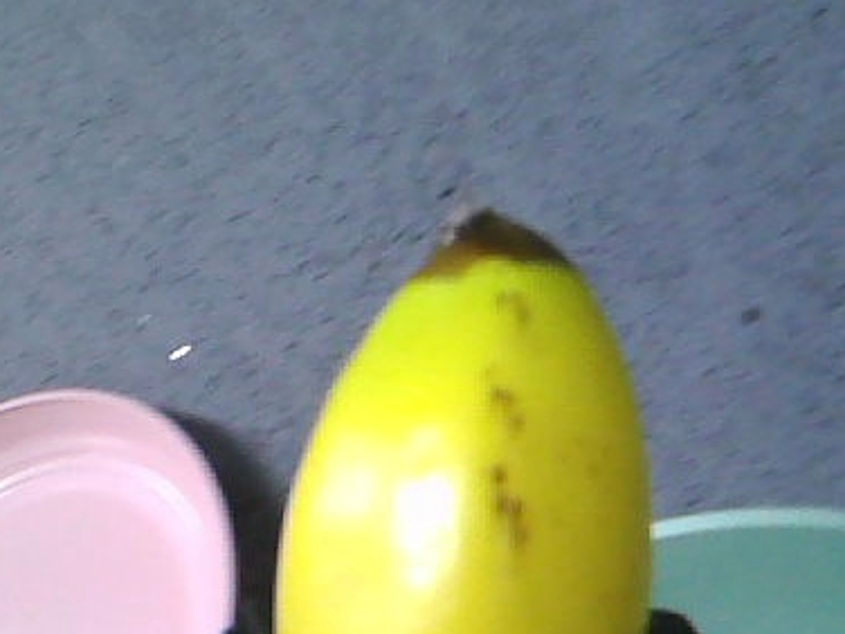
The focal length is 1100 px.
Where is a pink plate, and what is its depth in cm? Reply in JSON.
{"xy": [12, 612], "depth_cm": 39.1}
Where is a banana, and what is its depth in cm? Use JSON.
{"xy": [461, 578], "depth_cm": 8.5}
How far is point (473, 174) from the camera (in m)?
0.41
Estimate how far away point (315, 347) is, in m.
0.40
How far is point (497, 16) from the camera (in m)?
0.45
